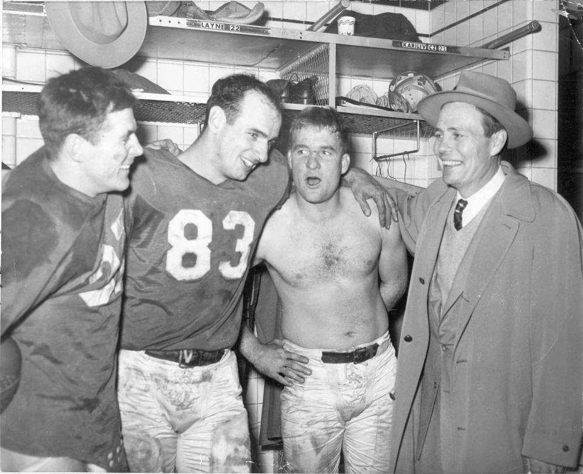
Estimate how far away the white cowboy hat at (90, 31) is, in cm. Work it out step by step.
Endpoints: (48, 24), (148, 23)
Actual size ≈ 37.7 cm
Apparent size = √((148 - 48)² + (24 - 23)²) = 100 px
Focal length ≈ 540 px
Depth = focal length · actual size / apparent size = 540 · 37.7 / 100 = 203.6 cm
